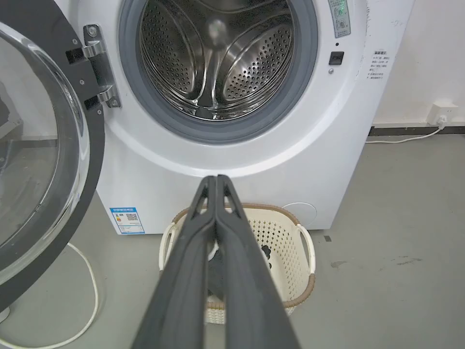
Prompt: Taking horizontal pixel position as a number rising toward the right, does the socket score lower than the metal hinge?
Response: no

Prompt: Suppose the metal hinge and the socket trade spots. Would the metal hinge then be the one farther right in the image?
Response: yes

Prompt: If the two objects were actually the same size, which would look bigger in the image, the metal hinge or the socket?
Response: the metal hinge

